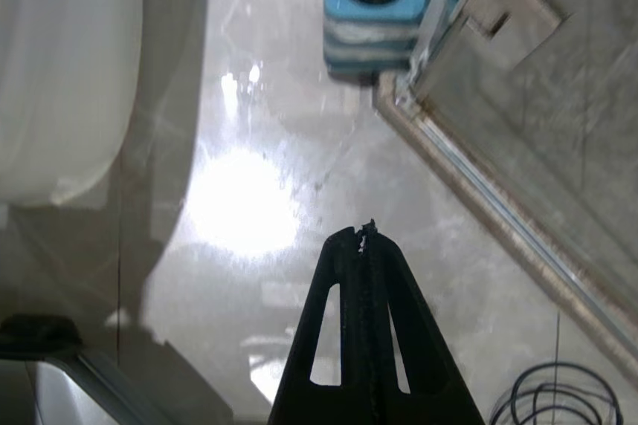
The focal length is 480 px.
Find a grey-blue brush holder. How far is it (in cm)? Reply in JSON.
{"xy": [370, 40], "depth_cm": 49.3}
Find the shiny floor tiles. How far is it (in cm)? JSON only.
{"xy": [251, 209], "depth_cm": 61.7}
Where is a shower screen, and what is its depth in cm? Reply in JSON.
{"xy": [533, 244], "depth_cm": 57.9}
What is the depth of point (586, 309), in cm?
57.5
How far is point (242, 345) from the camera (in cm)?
62.6
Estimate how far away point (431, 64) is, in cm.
46.8
